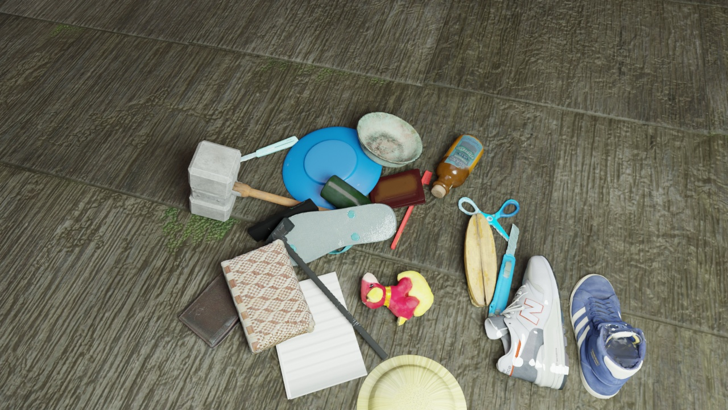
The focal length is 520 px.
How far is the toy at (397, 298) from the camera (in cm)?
97.1
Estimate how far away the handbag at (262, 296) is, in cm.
96.2
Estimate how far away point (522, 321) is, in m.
0.875
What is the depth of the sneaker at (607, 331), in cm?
89.4
